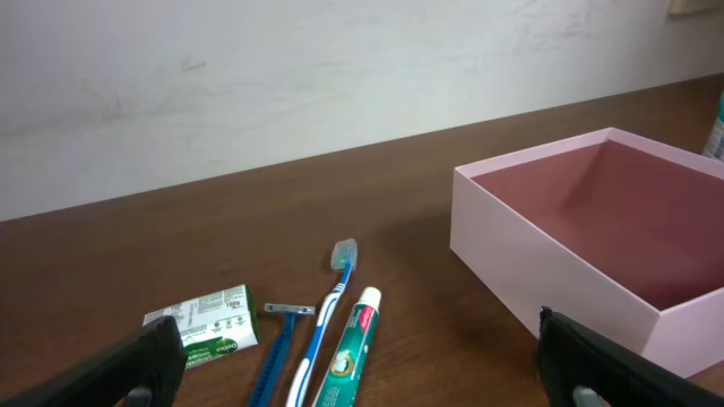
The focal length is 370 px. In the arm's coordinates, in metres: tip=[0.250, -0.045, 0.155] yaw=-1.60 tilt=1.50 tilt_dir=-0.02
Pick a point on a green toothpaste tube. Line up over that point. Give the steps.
Green toothpaste tube: at (337, 390)
Spot straight below the gripper: below the image
Gap right in the image ≈ -0.030 m
Gap up in the image ≈ 0.083 m
Image right, in the arm's axes = (cos(yaw), sin(yaw)) = (cos(-1.60), sin(-1.60)) = (-0.029, -1.000)
Image up, in the arm's axes = (-sin(yaw), cos(yaw)) = (1.000, -0.029)
Move = gap right × image right + gap up × image up = -0.030 × (-0.029, -1.000) + 0.083 × (1.000, -0.029) = (0.084, 0.028) m
Goal = tip + move = (0.250, -0.045) + (0.084, 0.028) = (0.334, -0.017) m
Distance to move = √(0.084² + 0.028²) = 0.089 m
Lined up to begin with (within 0.02 m)? 0.089 ≥ 0.02, so no
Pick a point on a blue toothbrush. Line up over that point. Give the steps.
Blue toothbrush: at (345, 248)
Spot straight below the gripper: below the image
Gap right in the image ≈ -0.032 m
Gap up in the image ≈ 0.239 m
Image right, in the arm's axes = (cos(yaw), sin(yaw)) = (cos(-1.60), sin(-1.60)) = (-0.029, -1.000)
Image up, in the arm's axes = (-sin(yaw), cos(yaw)) = (1.000, -0.029)
Move = gap right × image right + gap up × image up = -0.032 × (-0.029, -1.000) + 0.239 × (1.000, -0.029) = (0.240, 0.025) m
Goal = tip + move = (0.250, -0.045) + (0.240, 0.025) = (0.490, -0.020) m
Distance to move = √(0.240² + 0.025²) = 0.241 m
Lined up to begin with (within 0.02 m)? 0.241 ≥ 0.02, so no
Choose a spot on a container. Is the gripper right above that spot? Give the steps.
Container: at (586, 236)
Spot straight below the gripper: below the image
Gap right in the image ≈ 0.218 m
Gap up in the image ≈ 0.246 m
Image right, in the arm's axes = (cos(yaw), sin(yaw)) = (cos(-1.60), sin(-1.60)) = (-0.029, -1.000)
Image up, in the arm's axes = (-sin(yaw), cos(yaw)) = (1.000, -0.029)
Move = gap right × image right + gap up × image up = 0.218 × (-0.029, -1.000) + 0.246 × (1.000, -0.029) = (0.240, -0.225) m
Goal = tip + move = (0.250, -0.045) + (0.240, -0.225) = (0.490, -0.270) m
Distance to move = √(0.240² + (-0.225)²) = 0.329 m
Lined up (within 0.02 m)? 0.329 ≥ 0.02, so no
